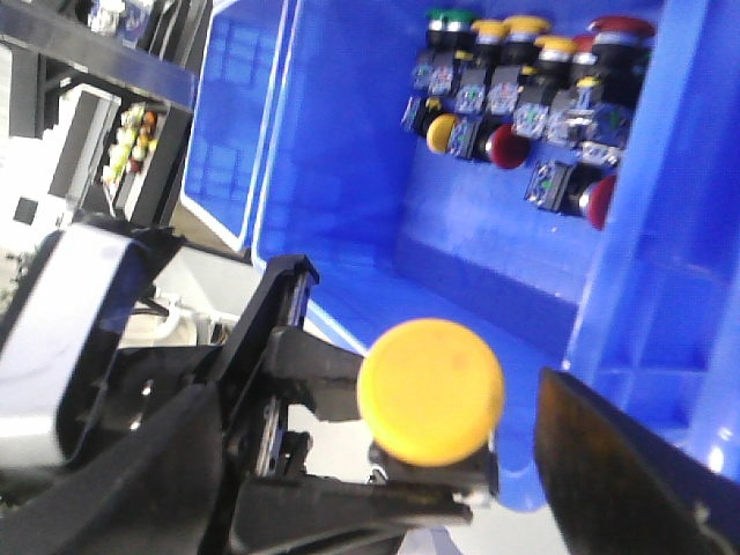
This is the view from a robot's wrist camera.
how far is the hand from the yellow button at column 430, row 382 at the finger tips
Report lengths in metres. No need to be exact. Tell me briefly.
The fingertips are 0.03 m from the yellow button at column 430, row 382.
